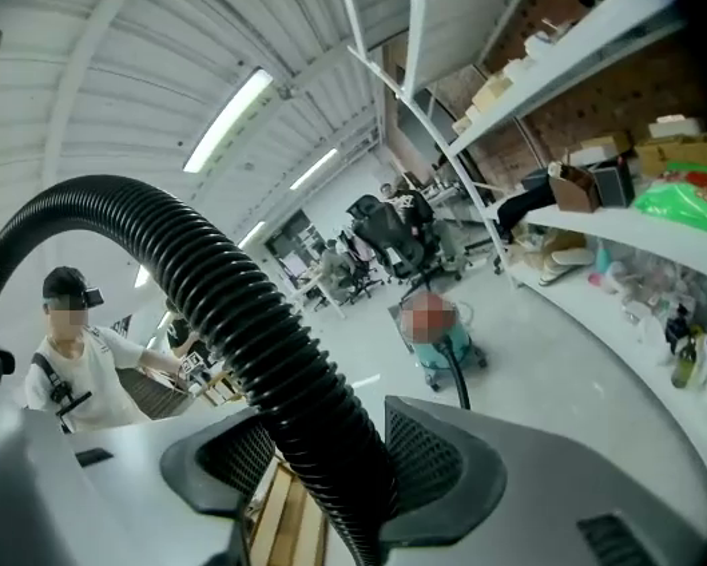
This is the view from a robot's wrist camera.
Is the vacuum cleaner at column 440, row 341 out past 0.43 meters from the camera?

yes

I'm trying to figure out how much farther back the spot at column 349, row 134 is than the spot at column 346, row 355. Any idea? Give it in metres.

By about 1.75 meters.

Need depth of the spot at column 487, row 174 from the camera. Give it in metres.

The camera is 1.92 meters from the spot at column 487, row 174.

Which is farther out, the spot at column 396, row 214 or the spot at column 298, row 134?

It would be the spot at column 298, row 134.

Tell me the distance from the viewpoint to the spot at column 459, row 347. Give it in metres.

It's 1.00 meters away.

